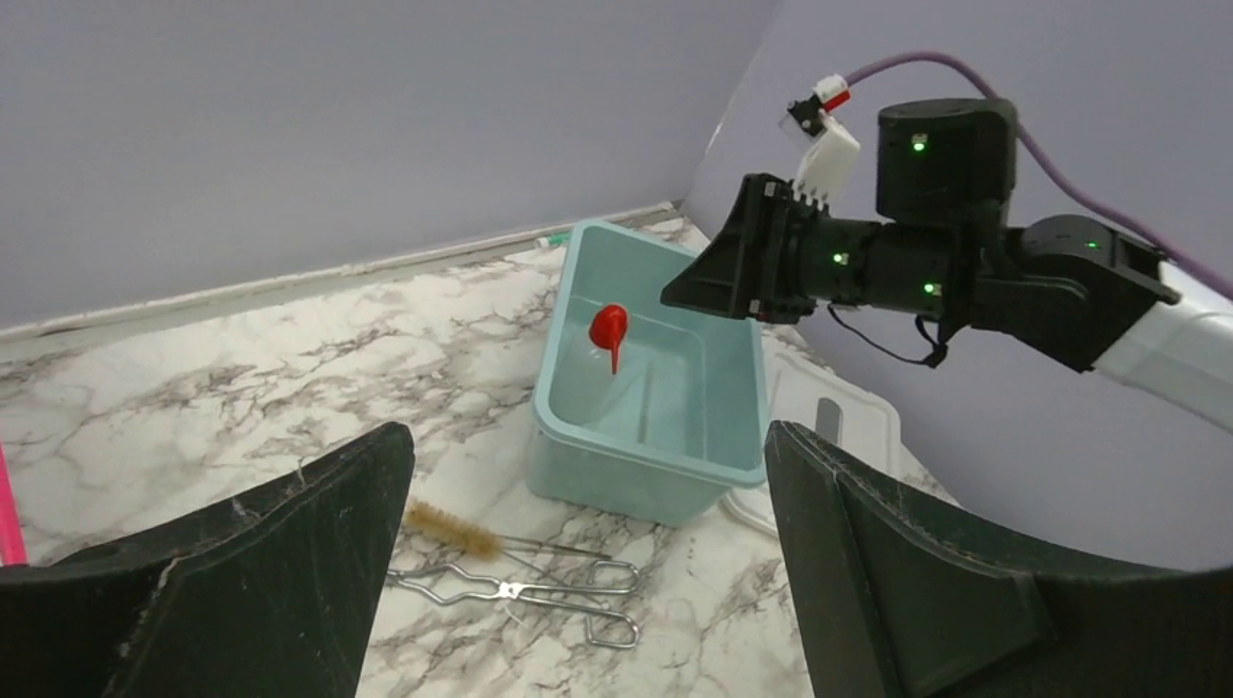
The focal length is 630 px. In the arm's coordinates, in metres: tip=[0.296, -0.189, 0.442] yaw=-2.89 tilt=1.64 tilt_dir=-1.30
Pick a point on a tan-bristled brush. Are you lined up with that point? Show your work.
Tan-bristled brush: at (448, 528)
Spot straight below the gripper: below the image
Gap right in the image ~ -0.015 m
Gap up in the image ~ 0.183 m
Image right, in the arm's axes = (cos(yaw), sin(yaw)) = (cos(-2.89), sin(-2.89)) = (-0.969, -0.249)
Image up, in the arm's axes = (-sin(yaw), cos(yaw)) = (0.249, -0.969)
Move = gap right * image right + gap up * image up = -0.015 * (-0.969, -0.249) + 0.183 * (0.249, -0.969) = (0.060, -0.174) m
New position = tip + move = (0.296, -0.189) + (0.060, -0.174) = (0.356, -0.363) m
Distance to move = sqrt(0.060**2 + (-0.174)**2) = 0.184 m
Lined up (within 0.02 m)? 0.184 >= 0.02, so no
